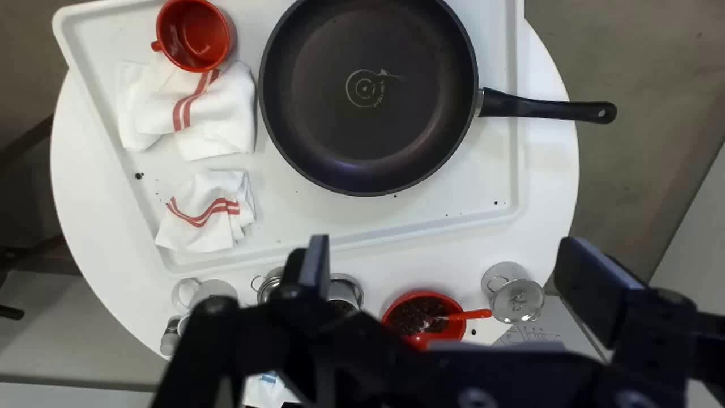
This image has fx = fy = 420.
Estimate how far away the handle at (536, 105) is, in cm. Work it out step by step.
Physical size ~ 18.6 cm
Edge pixels: (481, 102), (617, 110)
Size in pixels = sqrt((617 - 481)**2 + (110 - 102)**2) = 136 px
Depth = focal length * physical size / size in pixels = 420 * 18.6 / 136 = 57.4 cm
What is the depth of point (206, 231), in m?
0.708
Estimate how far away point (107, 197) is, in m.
0.709
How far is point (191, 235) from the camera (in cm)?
70.5
